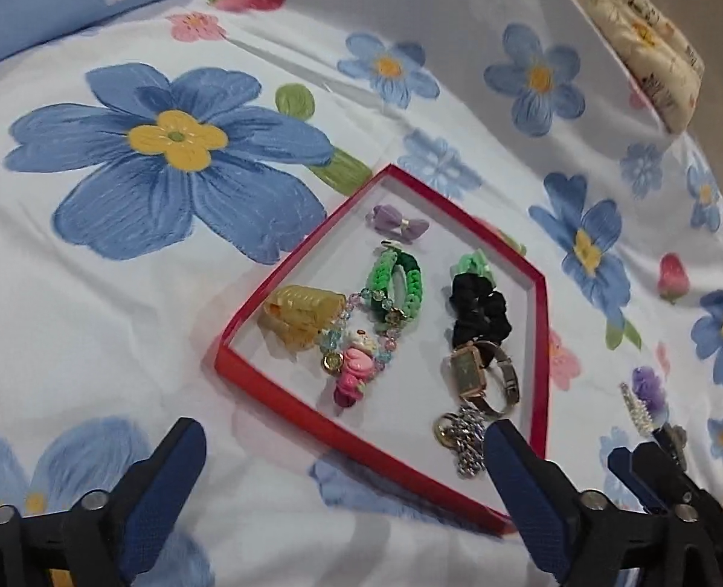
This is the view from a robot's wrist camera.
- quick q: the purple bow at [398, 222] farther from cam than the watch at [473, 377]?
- yes
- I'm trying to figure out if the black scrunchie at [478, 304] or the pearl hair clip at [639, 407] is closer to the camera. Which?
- the black scrunchie
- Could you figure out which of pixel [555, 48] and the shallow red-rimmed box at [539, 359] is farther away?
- Pixel [555, 48] is the farther one.
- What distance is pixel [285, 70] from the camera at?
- It's 394 millimeters away.
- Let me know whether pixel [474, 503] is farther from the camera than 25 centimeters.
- no
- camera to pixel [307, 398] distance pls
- 197 millimeters.
